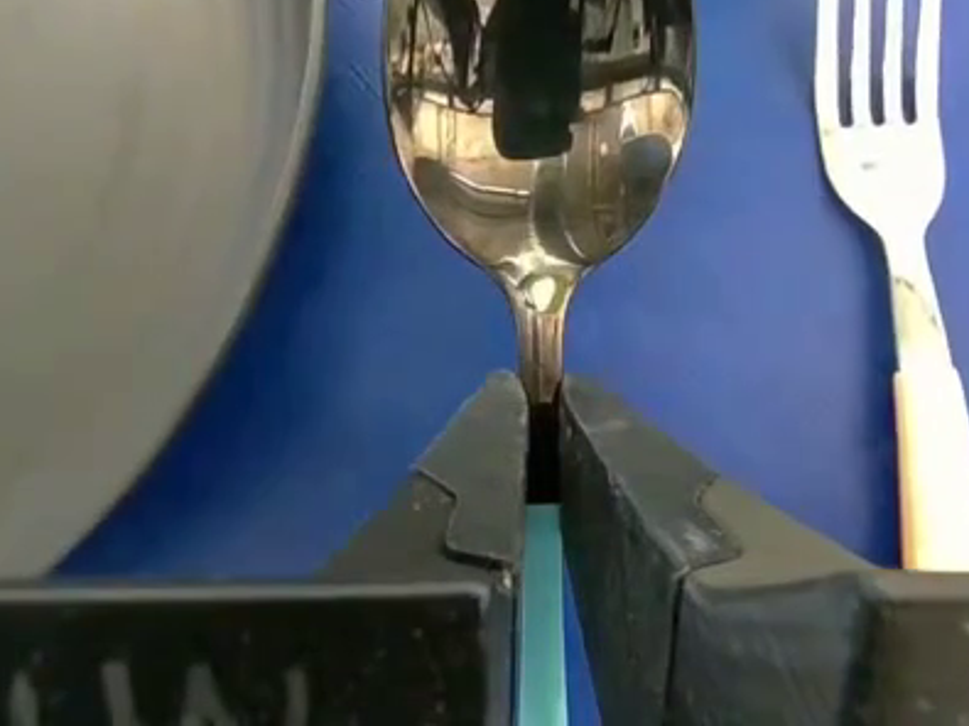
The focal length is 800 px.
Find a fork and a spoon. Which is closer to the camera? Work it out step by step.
Fork: pixel (881, 148), depth ≈ 16.5 cm
Spoon: pixel (538, 35), depth ≈ 10.7 cm
Comparison: 10.7 < 16.5
Closer to the camera: spoon
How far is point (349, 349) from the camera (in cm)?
17.5
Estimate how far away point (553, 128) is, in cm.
10.9
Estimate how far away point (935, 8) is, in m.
0.170
